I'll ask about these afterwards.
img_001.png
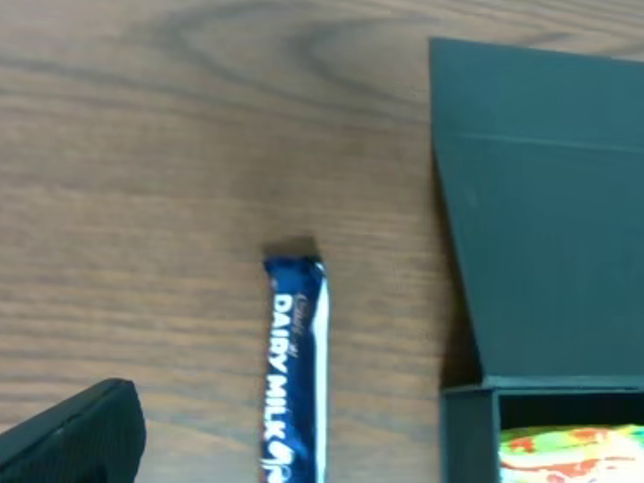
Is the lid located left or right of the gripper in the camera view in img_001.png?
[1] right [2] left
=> [1] right
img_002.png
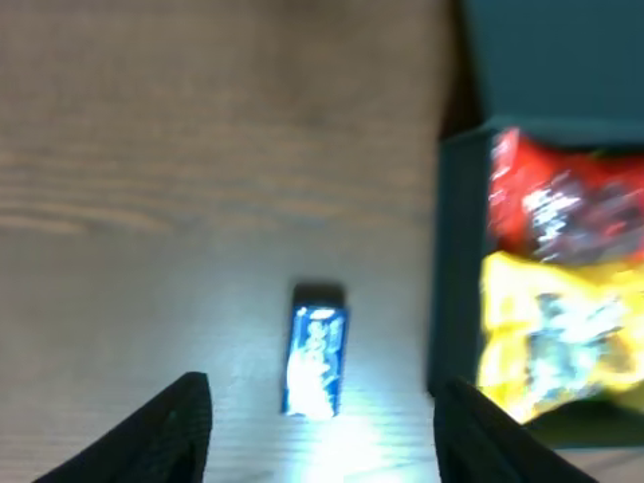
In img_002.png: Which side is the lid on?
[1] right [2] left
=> [1] right
